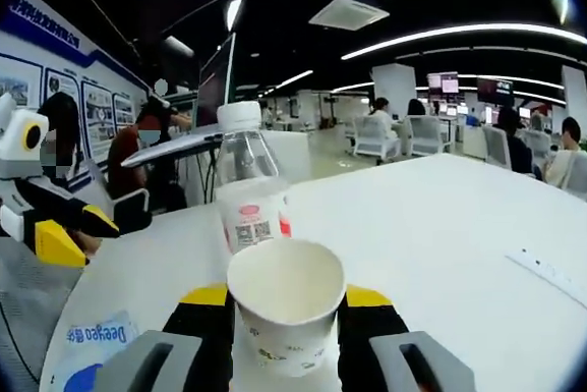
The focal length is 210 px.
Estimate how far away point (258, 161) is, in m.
0.149
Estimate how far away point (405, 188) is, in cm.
42.5
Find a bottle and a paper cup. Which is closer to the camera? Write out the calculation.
Bottle: at (251, 185), depth ~ 14.6 cm
Paper cup: at (286, 282), depth ~ 9.0 cm
Compare the depths: 9.0 < 14.6
Closer: paper cup
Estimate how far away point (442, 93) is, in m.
2.303
